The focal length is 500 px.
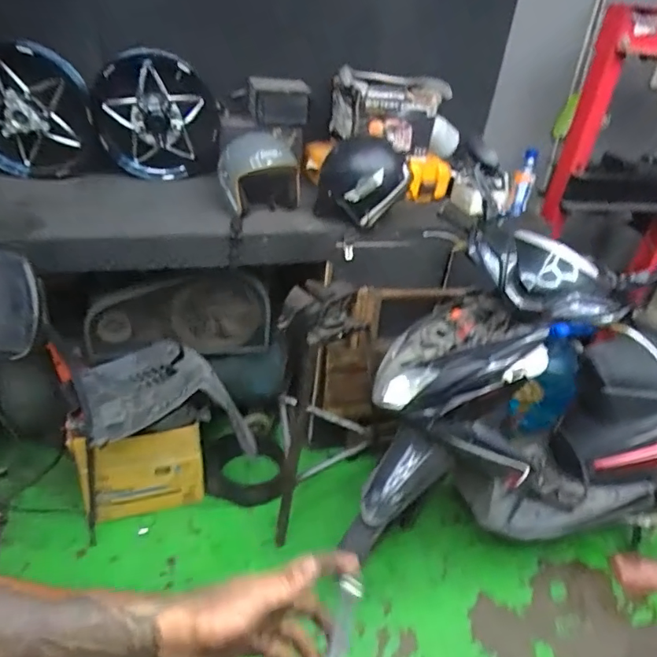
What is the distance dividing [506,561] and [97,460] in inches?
52.80

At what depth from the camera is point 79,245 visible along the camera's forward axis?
4.509ft

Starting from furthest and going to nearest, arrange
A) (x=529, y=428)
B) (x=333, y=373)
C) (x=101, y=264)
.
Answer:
(x=529, y=428)
(x=333, y=373)
(x=101, y=264)

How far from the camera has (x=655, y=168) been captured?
1818mm

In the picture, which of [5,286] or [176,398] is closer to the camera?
[5,286]

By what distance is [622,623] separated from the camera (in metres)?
1.515

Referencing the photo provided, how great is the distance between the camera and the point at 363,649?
139.8 cm

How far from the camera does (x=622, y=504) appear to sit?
1467 mm

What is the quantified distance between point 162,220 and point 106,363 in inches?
20.26

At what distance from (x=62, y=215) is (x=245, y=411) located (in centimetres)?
93.6

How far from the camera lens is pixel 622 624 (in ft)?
4.969

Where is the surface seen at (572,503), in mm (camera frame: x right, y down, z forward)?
(729, 522, 1472)

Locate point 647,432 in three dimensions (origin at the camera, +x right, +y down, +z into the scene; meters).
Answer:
(0.949, 0.309, 1.463)

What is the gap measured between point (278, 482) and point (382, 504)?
595mm

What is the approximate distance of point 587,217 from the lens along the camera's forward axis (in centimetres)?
200.5

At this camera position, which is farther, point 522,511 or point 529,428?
point 529,428

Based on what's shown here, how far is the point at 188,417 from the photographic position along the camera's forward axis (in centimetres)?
160.1

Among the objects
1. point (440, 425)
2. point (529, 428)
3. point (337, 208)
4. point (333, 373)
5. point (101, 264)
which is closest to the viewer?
point (440, 425)

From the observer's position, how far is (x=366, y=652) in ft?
4.583

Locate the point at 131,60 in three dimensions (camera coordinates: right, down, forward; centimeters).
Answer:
(-61.9, -84.2, 158.5)

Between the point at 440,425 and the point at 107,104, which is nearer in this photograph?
the point at 440,425

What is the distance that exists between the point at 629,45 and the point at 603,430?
3.925ft

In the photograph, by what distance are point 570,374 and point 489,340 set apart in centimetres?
97.0
